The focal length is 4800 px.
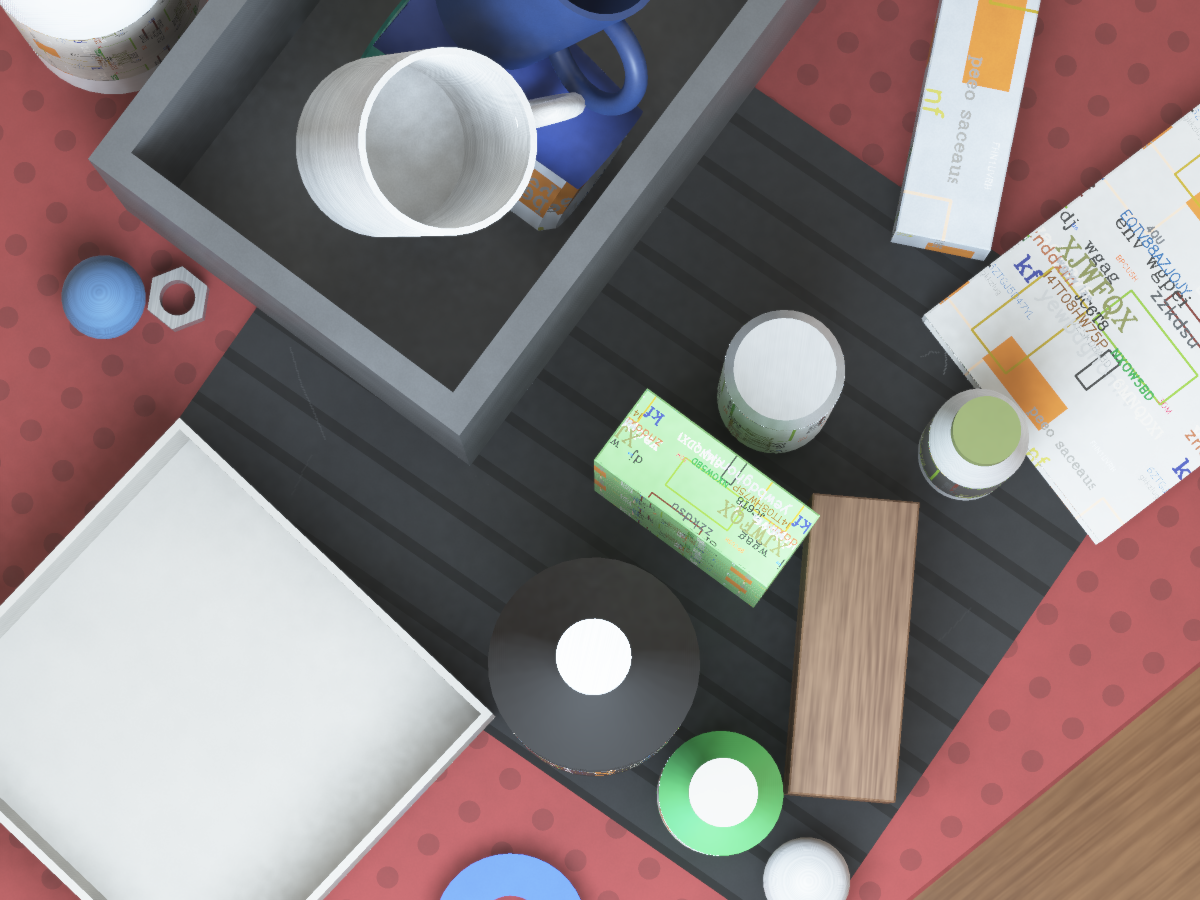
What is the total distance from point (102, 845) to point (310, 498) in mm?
186

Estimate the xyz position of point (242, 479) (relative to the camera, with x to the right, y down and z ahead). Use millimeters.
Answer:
(-162, 13, 2171)

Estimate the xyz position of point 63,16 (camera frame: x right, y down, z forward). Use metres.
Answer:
(-0.227, -0.183, 2.033)

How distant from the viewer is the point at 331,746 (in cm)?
221.6

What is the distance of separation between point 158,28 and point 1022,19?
396 millimetres

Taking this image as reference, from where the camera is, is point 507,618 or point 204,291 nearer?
point 507,618

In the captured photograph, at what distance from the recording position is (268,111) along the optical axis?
2240 millimetres

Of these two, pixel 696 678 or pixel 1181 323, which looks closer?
pixel 696 678

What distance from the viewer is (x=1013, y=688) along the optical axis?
222.3 centimetres

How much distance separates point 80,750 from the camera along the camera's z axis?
87.26 inches

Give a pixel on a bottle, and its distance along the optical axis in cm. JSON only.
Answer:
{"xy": [594, 665], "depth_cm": 191.2}

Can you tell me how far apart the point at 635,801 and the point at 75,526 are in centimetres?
28.9

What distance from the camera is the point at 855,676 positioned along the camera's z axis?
215.3 cm

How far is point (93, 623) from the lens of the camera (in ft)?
7.29

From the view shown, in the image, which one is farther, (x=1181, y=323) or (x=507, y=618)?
(x=1181, y=323)

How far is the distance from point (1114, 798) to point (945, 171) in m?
1.00

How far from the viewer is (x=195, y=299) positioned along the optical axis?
222.4 cm

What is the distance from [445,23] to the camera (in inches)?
82.48
